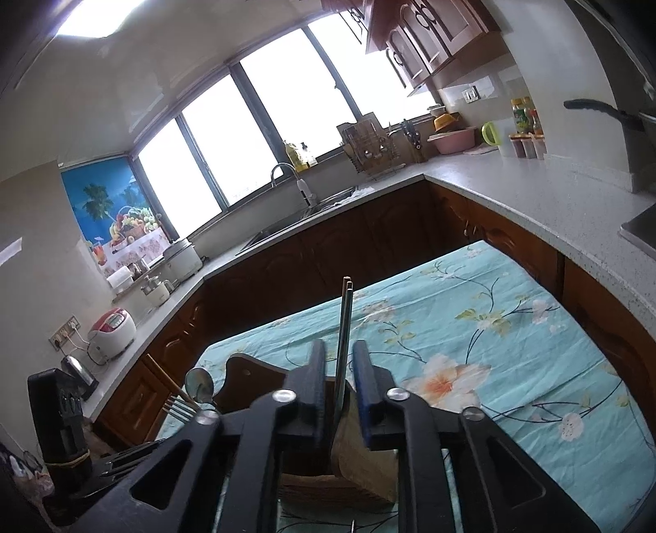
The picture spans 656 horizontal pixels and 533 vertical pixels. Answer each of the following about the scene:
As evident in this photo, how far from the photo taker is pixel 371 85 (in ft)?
5.079

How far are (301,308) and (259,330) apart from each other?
0.954 m

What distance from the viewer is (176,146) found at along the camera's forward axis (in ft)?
5.712

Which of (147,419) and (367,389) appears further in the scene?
(147,419)

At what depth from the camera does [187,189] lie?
194.8 cm

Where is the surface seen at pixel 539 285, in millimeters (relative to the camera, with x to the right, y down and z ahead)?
(326, 9, 301)

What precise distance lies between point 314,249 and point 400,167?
80.4cm

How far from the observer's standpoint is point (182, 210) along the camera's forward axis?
6.688 feet

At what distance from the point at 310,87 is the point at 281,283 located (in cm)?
155.6

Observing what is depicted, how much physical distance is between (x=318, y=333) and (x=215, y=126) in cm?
211.8

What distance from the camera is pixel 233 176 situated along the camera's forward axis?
1914mm

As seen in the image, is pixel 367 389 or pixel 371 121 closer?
pixel 367 389

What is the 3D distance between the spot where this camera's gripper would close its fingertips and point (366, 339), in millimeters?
291

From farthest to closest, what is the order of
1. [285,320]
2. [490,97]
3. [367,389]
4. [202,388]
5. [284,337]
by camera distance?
[490,97] → [285,320] → [284,337] → [202,388] → [367,389]

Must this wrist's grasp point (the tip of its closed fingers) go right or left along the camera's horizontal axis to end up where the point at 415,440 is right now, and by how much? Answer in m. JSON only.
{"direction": "right", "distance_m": 0.020}

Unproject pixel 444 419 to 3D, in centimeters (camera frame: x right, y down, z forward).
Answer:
(3.4, 4.3, 6.4)

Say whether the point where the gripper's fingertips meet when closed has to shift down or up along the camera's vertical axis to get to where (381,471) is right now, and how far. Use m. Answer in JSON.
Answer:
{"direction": "down", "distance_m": 0.127}

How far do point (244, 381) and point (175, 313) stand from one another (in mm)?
1292

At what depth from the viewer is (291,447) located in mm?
64

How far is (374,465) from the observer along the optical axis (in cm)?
16.2

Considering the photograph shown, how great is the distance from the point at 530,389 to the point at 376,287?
1.220 ft

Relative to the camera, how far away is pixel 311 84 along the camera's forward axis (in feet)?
5.093

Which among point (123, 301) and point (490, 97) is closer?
point (490, 97)

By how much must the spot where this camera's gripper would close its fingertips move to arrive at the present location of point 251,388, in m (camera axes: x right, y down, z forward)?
(-0.069, 0.052, 0.057)

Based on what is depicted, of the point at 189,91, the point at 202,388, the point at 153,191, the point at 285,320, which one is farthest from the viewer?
the point at 153,191

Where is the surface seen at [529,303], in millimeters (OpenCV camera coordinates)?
(286, 34, 286)

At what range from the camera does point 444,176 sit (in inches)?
35.48
